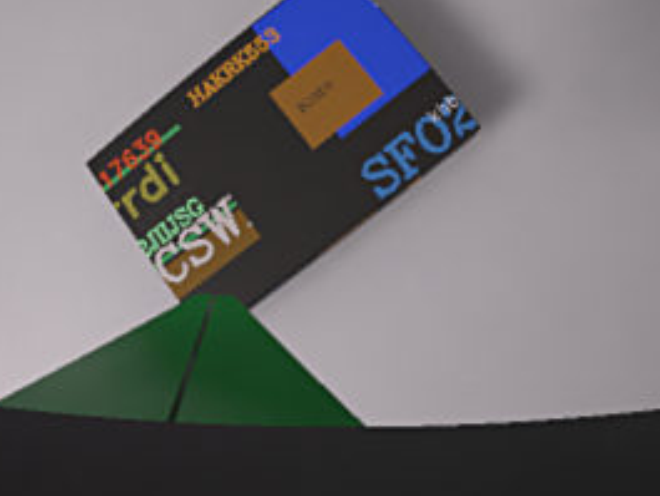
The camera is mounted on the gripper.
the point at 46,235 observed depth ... 24.8 cm
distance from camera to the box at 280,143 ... 21.6 cm
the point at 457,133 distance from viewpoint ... 20.9 cm
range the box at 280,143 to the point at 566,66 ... 10.7 cm
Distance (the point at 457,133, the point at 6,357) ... 19.8 cm
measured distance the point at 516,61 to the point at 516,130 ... 2.5 cm
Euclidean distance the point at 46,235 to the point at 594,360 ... 21.3 cm
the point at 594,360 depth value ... 22.4 cm
